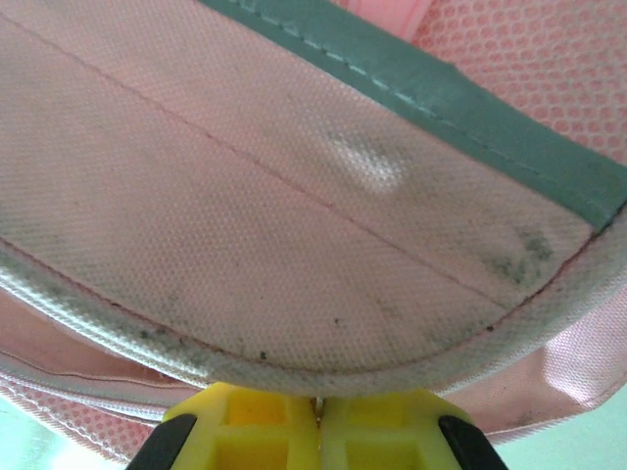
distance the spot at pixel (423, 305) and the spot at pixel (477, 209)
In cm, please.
1.9 cm
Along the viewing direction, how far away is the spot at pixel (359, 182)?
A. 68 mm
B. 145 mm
A
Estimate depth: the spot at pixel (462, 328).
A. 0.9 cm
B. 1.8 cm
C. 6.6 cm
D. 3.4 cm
C
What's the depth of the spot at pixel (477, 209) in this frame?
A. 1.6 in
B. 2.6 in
B
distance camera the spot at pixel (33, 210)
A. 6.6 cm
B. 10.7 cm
A
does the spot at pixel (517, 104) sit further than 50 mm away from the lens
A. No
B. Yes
B
